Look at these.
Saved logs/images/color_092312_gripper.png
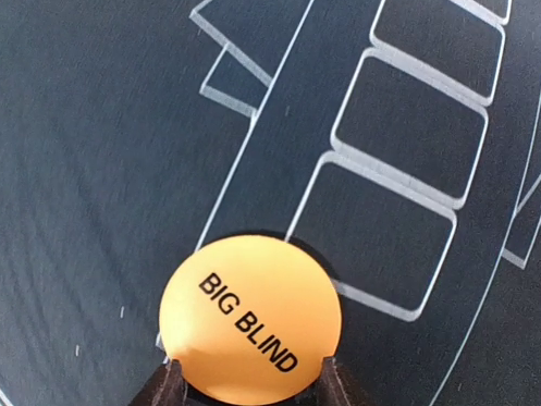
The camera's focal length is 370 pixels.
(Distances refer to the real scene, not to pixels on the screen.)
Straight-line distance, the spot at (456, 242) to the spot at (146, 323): 9.3 centimeters.
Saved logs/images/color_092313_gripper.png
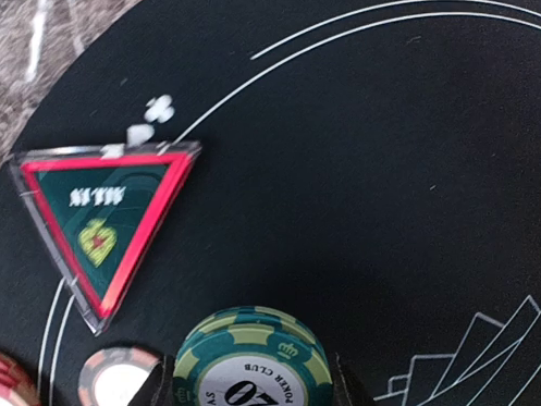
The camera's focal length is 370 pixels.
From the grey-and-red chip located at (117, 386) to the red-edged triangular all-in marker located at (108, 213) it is 6.1 centimeters.
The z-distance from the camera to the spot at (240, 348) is 8.0 centimeters.
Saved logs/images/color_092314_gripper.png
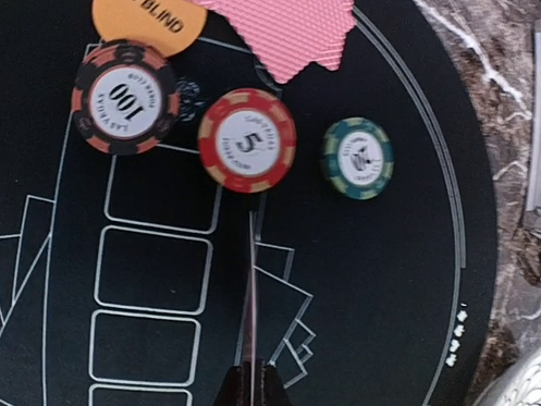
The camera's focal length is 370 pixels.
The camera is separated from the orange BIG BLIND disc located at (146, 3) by 13.4 centimeters.
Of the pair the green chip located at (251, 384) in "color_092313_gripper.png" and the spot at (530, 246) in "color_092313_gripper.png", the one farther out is the spot at (530, 246) in "color_092313_gripper.png".
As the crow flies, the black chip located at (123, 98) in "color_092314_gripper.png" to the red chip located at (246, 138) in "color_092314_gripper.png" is 5.0 centimeters.
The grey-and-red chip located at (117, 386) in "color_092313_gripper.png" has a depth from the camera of 11.2 centimeters.
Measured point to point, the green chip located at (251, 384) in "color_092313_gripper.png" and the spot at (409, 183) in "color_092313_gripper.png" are 8.0 centimeters apart.
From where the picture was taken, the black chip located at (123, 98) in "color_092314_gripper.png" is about 12.4 centimeters away.
